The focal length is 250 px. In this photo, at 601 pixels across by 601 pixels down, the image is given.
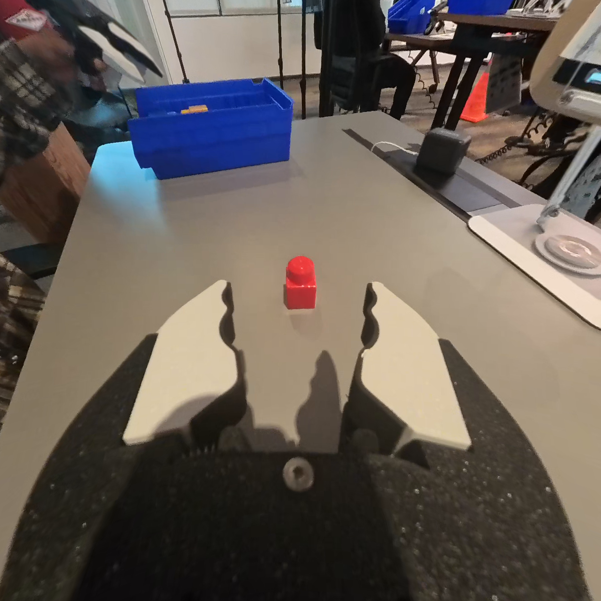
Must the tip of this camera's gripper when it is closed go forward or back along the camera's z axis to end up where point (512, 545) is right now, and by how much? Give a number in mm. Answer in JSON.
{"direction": "back", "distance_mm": 100}

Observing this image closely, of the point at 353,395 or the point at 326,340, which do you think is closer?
the point at 353,395

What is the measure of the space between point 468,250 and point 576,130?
308.7 cm

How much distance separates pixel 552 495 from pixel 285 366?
0.206 meters

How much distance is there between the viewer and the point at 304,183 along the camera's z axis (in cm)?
47.5

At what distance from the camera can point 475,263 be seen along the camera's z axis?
335 millimetres

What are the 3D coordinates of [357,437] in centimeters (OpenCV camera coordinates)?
(1.3, 3.2, 5.9)

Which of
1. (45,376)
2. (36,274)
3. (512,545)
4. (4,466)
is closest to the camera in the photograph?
(512,545)

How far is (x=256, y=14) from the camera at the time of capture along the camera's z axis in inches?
141.55

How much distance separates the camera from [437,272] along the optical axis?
0.325 m

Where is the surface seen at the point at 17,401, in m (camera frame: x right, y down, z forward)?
(-0.252, 0.090, 0.224)

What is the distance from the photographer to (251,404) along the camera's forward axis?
223mm

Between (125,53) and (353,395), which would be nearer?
(353,395)

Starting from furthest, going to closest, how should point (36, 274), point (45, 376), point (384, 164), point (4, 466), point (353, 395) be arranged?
point (384, 164) → point (36, 274) → point (45, 376) → point (4, 466) → point (353, 395)

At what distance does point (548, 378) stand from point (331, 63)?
138.2cm

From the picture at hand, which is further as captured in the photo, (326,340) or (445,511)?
(326,340)

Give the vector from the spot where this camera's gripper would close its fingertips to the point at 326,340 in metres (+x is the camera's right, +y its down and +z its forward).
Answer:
(0.027, 0.051, 0.120)

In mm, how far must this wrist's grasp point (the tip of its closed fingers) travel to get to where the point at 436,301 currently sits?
219

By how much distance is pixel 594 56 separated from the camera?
251mm

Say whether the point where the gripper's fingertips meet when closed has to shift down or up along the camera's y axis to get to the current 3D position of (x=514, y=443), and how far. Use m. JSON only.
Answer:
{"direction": "down", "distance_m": 0.043}

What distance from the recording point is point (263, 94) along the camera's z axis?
593 millimetres

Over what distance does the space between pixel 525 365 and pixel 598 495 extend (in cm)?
9.9

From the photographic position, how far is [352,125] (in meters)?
0.670

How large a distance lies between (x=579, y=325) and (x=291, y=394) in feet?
1.044

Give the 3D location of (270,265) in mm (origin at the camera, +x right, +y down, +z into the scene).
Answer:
(-40, -46, 334)

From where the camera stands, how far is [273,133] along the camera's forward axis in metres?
0.481

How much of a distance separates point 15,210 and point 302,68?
1794 mm
